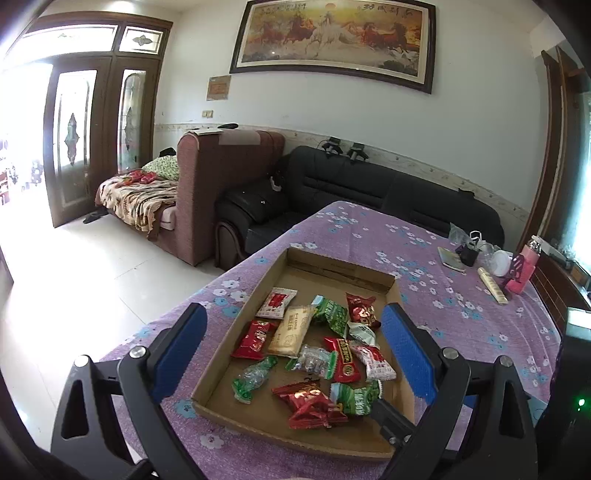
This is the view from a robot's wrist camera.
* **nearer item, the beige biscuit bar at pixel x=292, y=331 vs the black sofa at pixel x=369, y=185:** beige biscuit bar
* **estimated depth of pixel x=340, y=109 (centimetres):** 155.3
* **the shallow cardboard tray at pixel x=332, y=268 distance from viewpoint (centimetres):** 37.8
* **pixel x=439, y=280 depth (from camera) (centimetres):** 43.2
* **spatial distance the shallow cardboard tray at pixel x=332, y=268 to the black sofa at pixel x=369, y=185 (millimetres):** 1261
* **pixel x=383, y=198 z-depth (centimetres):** 144.5
